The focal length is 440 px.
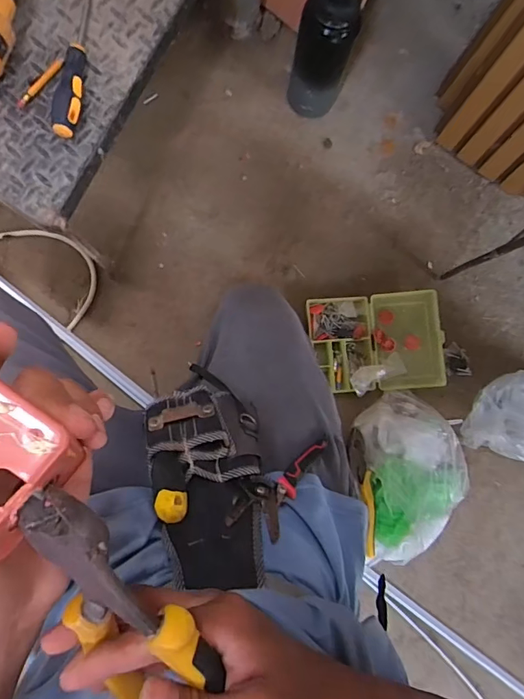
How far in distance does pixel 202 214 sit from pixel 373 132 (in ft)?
1.22

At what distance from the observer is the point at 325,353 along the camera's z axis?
781mm

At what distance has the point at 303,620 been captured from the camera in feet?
1.14

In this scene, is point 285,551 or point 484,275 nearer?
point 285,551

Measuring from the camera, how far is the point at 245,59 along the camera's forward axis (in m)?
0.81

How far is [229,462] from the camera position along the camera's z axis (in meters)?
0.46

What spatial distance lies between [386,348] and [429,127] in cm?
44.9

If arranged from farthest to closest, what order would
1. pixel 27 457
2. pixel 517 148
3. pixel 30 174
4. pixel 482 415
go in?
pixel 517 148 → pixel 482 415 → pixel 30 174 → pixel 27 457

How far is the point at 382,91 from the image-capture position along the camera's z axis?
2.695ft

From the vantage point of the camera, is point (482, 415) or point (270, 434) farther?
point (482, 415)

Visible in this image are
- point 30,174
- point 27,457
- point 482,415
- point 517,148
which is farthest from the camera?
point 517,148

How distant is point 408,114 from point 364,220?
0.807ft

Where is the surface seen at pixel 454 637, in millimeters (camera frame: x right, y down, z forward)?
(314, 470, 711)

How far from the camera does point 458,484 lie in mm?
732

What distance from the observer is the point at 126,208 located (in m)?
0.76

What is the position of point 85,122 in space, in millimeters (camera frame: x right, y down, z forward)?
(-213, -274, 525)

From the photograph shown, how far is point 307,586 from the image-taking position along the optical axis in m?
0.40

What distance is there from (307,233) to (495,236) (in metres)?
0.38

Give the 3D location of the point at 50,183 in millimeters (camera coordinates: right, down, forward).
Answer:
(-250, -197, 517)

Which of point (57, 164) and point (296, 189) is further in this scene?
point (296, 189)

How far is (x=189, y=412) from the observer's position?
1.543 ft

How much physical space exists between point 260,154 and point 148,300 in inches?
13.38

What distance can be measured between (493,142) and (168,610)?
909 millimetres
